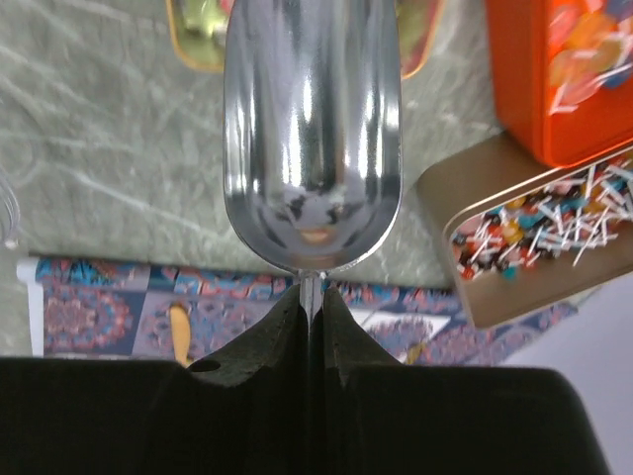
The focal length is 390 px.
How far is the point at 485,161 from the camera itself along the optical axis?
0.280 meters

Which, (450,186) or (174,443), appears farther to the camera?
(450,186)

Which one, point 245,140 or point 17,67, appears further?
point 17,67

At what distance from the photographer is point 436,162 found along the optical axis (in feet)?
0.979

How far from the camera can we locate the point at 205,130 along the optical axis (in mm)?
241

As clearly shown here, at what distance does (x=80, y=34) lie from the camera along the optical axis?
19.2cm

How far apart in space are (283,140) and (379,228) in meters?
0.041

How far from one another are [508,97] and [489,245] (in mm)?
162

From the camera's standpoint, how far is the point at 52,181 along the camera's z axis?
0.244 meters

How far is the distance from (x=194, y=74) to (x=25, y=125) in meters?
0.100

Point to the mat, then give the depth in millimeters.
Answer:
[99,307], 332 millimeters

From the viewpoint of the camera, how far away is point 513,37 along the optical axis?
202mm

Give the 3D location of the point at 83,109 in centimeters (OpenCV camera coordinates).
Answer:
(-13.6, -7.1, 21.7)

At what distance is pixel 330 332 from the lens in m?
0.088

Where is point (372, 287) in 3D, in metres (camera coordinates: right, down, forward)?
(0.048, 0.051, 0.385)

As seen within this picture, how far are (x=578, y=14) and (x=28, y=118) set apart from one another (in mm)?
323

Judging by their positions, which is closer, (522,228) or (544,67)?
(544,67)

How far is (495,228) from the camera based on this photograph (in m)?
0.352

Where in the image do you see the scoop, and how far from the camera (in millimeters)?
(312, 148), 120 millimeters

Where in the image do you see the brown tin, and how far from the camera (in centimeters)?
[445, 198], 27.9 centimeters
